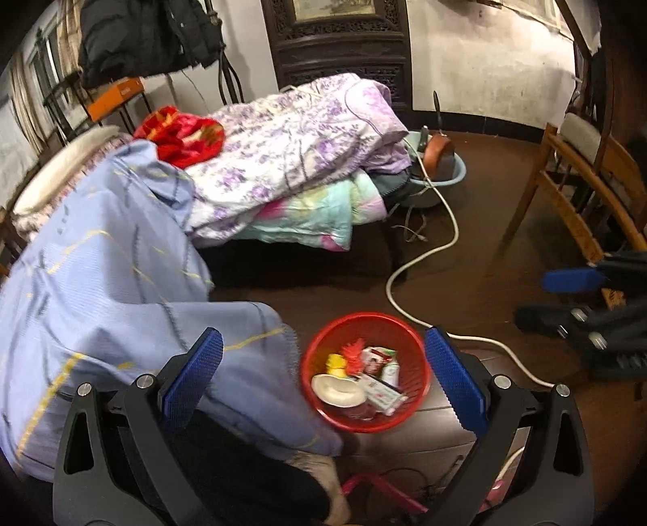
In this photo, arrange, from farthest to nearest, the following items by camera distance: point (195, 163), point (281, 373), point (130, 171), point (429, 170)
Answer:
point (429, 170), point (195, 163), point (130, 171), point (281, 373)

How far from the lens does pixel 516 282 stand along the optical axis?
584mm

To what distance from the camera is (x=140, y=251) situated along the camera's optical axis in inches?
9.48

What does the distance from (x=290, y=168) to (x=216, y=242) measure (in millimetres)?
233

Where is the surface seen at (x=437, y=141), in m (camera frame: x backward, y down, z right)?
(-0.673, -0.376, 0.363)

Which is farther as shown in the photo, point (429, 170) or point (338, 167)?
point (429, 170)

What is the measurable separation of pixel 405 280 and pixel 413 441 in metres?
0.420

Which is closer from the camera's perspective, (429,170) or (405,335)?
(405,335)

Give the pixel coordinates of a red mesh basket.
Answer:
(409, 405)

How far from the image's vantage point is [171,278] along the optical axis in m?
0.319

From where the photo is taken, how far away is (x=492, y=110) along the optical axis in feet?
3.456

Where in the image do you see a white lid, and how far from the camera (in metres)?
(337, 389), 0.365 metres

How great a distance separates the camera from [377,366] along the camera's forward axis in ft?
1.422

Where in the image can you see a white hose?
(437, 249)

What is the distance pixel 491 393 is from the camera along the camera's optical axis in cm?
6.1

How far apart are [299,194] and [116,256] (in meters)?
0.335

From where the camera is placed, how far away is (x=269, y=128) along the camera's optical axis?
2.166 feet

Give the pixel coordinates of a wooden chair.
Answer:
(590, 172)

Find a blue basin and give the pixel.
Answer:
[445, 178]

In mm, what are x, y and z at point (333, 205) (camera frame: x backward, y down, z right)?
(-440, -95, 17)

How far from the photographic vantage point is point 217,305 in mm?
231

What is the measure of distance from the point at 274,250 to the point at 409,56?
3.196 feet

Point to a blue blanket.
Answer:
[101, 259]
